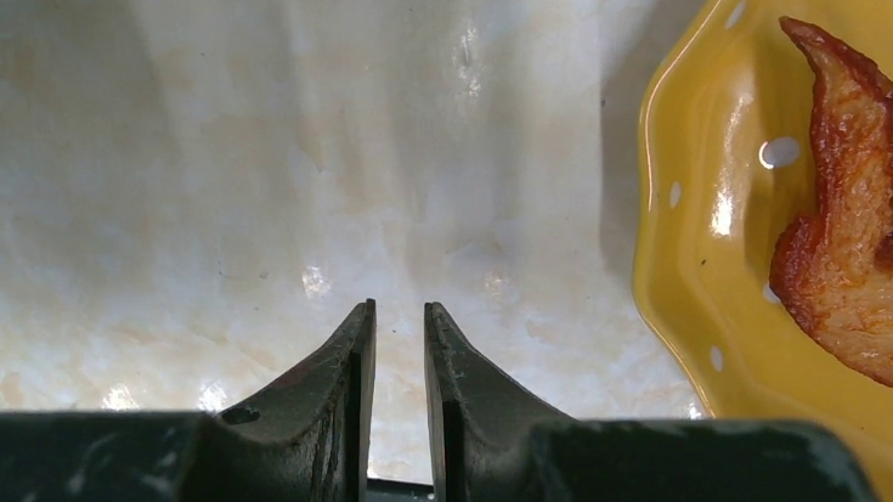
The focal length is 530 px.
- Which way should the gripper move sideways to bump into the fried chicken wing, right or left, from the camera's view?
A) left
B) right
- B
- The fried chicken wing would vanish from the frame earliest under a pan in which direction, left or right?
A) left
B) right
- A
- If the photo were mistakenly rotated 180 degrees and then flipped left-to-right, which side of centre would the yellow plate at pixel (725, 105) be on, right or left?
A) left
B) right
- B
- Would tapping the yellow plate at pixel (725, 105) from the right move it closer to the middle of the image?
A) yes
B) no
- A
